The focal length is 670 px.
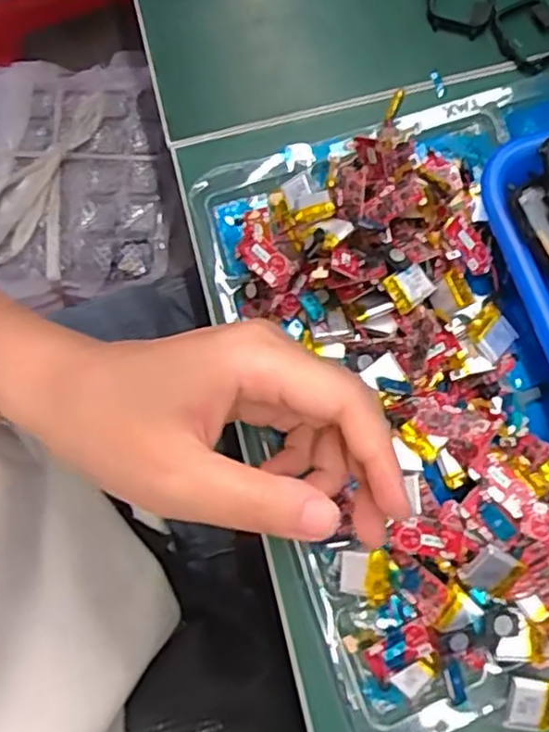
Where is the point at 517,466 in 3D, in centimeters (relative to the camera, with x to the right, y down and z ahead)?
(10.5, 4.2, 29.1)

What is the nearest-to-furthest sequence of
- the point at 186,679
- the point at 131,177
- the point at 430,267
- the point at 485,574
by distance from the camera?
the point at 485,574
the point at 430,267
the point at 186,679
the point at 131,177

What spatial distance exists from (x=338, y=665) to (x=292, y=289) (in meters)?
0.156

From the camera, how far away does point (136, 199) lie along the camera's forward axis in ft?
2.944

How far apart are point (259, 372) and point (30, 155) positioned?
82.2 centimetres

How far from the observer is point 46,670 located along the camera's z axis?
315mm

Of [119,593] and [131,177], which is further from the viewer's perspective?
[131,177]

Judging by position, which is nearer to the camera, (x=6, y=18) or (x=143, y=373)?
(x=143, y=373)

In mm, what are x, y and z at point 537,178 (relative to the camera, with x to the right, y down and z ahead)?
(124, -88, 294)

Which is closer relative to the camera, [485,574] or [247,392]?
[247,392]

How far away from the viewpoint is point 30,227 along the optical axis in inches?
36.45

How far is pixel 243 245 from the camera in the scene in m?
0.312

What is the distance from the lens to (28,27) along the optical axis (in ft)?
4.314

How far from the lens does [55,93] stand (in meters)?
0.964

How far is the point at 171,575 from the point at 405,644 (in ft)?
0.587

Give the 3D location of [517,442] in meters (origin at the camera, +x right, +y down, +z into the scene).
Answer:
(0.108, 0.033, 0.298)

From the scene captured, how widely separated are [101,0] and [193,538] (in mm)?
1124

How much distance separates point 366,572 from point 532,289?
5.43 inches

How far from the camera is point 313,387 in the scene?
8.96 inches

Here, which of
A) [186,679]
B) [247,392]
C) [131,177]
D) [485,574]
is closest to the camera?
[247,392]

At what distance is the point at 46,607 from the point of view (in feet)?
1.092

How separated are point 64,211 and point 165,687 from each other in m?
0.660

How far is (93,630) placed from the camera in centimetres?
34.8
